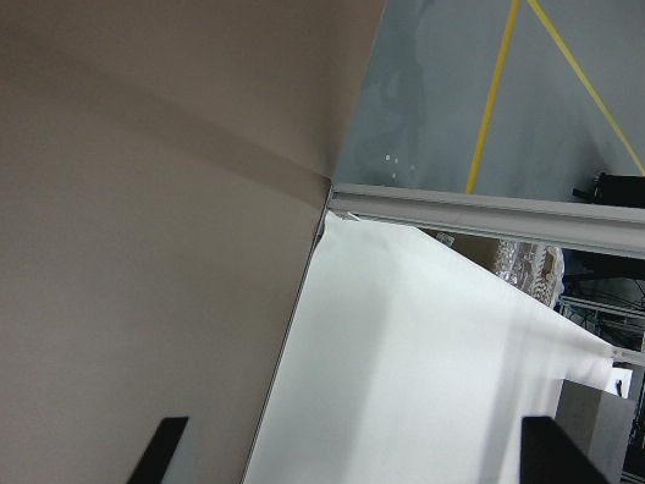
(1) When you look at this photo, can you tell me which of the two, the spot at x=445, y=227 or the spot at x=391, y=124, is positioned farther away from the camera that took it? Reply in plain English.
Solution: Farther: the spot at x=391, y=124
(2) When you look at this photo, can you tell me which of the two, the spot at x=393, y=169 or the spot at x=69, y=423, is positioned farther away from the camera that took it? Reply in plain English.
Solution: Farther: the spot at x=393, y=169
(3) When you look at this photo, can you tell me which of the two, the spot at x=519, y=346 or the spot at x=89, y=71, is positioned farther away from the camera that took it? Reply in plain English.
Solution: Farther: the spot at x=519, y=346
